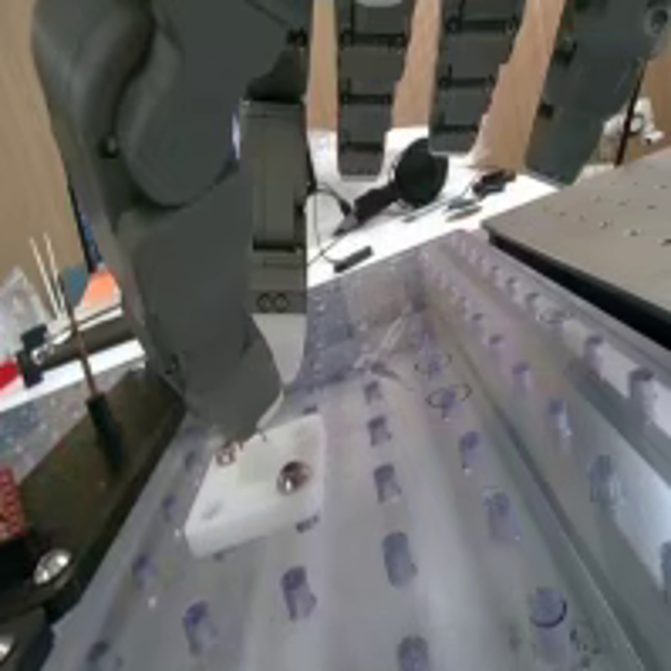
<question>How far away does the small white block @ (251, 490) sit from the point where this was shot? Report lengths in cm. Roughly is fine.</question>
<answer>14</answer>
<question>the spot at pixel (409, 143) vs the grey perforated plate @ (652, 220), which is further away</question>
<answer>spot at pixel (409, 143)</answer>
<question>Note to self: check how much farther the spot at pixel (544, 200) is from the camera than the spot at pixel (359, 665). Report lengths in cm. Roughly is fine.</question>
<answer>25</answer>
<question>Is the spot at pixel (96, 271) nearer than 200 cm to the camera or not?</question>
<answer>yep</answer>
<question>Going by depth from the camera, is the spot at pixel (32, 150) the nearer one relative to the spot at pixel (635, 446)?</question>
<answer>nope</answer>
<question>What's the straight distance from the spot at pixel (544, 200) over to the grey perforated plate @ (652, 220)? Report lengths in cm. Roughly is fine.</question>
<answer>12</answer>
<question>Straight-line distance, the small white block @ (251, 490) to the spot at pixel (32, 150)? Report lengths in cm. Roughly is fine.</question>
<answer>323</answer>
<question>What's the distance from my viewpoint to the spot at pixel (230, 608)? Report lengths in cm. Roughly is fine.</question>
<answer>11</answer>
